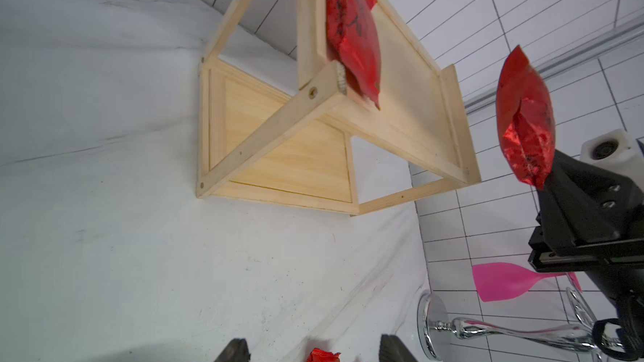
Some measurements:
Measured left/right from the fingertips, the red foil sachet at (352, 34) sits 2.8 centimetres to the right.
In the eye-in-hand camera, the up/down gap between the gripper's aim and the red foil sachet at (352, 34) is 11.1 centimetres up.
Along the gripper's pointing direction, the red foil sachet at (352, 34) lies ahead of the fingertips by 12.4 centimetres.
